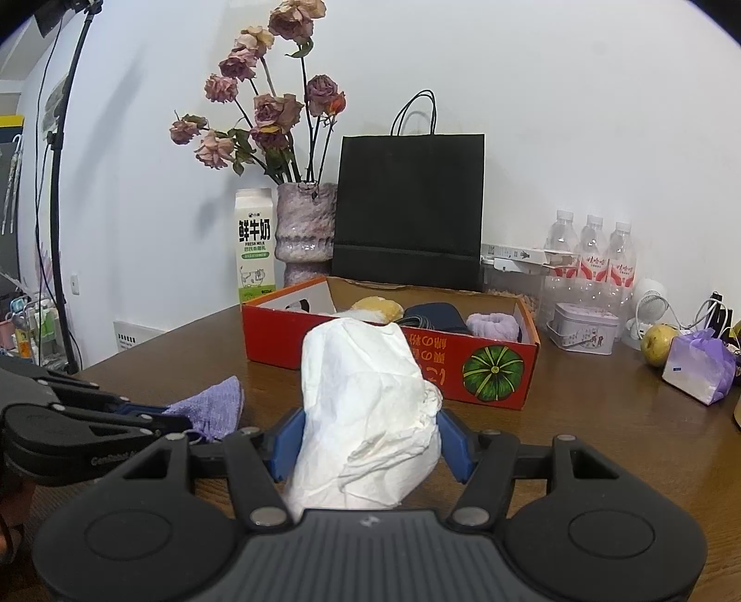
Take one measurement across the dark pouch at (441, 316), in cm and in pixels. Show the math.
Physical size ≈ 7.4 cm
Edge pixels: (404, 312), (463, 319)
Size in the image = √((463 − 404)² + (319 − 312)²) = 59 px
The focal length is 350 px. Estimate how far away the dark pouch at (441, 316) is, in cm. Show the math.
Depth = focal length × physical size / size in the image = 350 × 7.4 / 59 = 43.9 cm
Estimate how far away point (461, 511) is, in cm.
5.8
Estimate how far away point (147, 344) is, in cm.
44.7
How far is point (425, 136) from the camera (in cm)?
49.2
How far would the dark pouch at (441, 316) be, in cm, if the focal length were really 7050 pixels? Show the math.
Depth = focal length × physical size / size in the image = 7050 × 7.4 / 59 = 884.2 cm
